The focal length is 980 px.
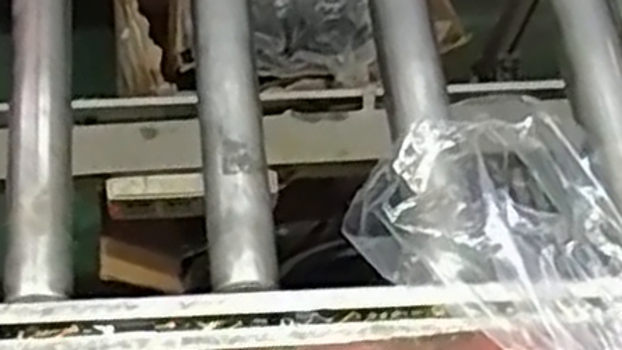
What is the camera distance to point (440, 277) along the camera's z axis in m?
0.686

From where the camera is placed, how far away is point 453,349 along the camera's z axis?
641 mm

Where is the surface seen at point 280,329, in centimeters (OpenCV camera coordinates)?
(-2.0, 10.4, 66.0)

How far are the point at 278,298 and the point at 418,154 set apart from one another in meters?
0.143

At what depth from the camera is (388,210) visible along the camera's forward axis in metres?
0.613

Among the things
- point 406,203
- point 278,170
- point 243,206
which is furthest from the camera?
point 278,170

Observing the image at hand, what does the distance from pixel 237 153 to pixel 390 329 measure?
179 mm

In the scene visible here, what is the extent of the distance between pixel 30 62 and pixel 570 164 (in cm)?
40.2

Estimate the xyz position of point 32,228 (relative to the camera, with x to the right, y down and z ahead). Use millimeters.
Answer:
(-198, 38, 685)

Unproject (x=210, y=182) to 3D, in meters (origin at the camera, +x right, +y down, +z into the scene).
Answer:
(-0.075, 0.006, 0.738)

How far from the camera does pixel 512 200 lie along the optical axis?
2.062 feet

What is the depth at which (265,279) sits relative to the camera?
701mm

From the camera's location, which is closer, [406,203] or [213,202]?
[406,203]

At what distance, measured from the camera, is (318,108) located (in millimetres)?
1055

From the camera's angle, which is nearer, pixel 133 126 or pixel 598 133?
pixel 598 133

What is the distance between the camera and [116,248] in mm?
1079

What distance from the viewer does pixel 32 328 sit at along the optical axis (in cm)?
64.0

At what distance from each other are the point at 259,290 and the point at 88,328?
0.122 metres

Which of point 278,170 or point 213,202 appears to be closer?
point 213,202

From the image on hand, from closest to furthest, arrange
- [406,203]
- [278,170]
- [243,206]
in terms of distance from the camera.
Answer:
[406,203], [243,206], [278,170]

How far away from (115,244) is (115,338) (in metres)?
0.444

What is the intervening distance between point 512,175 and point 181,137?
1.507ft

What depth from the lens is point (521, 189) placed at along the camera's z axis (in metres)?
0.632
